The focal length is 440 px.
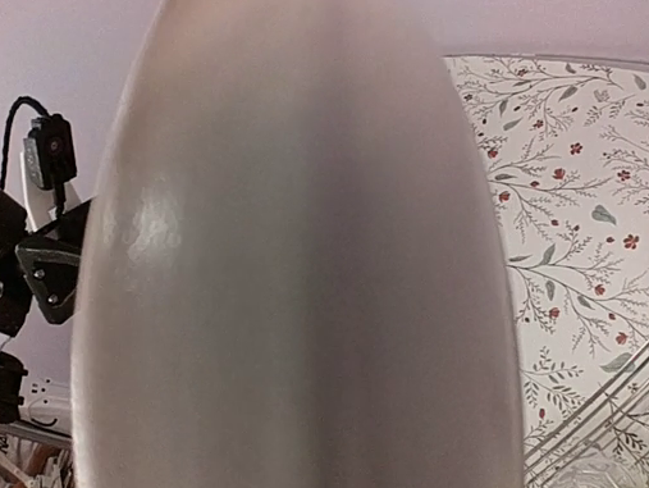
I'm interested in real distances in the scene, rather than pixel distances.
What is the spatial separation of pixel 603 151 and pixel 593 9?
0.603 feet

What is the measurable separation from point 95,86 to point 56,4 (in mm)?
164

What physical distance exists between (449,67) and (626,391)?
1.863 feet

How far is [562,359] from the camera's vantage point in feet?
1.210

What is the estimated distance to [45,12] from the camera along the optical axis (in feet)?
1.806

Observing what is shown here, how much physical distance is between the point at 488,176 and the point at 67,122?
1.553ft

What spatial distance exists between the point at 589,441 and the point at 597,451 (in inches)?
0.50

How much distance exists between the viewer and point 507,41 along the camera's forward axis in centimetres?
57.4

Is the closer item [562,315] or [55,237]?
[55,237]

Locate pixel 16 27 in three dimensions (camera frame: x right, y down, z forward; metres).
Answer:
(-0.510, -0.351, 0.532)

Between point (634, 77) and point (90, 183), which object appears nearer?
point (634, 77)

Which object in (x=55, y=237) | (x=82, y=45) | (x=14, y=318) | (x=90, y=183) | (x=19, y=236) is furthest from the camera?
(x=90, y=183)

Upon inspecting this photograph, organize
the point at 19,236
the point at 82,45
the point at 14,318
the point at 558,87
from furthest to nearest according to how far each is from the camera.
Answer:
the point at 82,45 > the point at 558,87 > the point at 14,318 > the point at 19,236

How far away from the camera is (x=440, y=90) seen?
2.207 feet

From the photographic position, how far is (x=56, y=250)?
263 mm

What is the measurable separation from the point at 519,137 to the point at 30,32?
76.7 centimetres

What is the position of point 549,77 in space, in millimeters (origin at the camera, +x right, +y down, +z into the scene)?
(306, -232, 515)

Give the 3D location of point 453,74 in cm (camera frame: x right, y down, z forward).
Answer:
(20.8, -27.9, 65.8)

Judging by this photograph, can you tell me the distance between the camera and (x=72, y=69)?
0.610 metres

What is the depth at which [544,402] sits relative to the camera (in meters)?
0.363

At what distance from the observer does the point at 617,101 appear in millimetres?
427

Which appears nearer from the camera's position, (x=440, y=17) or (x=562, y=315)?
(x=562, y=315)

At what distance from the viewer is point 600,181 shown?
410mm
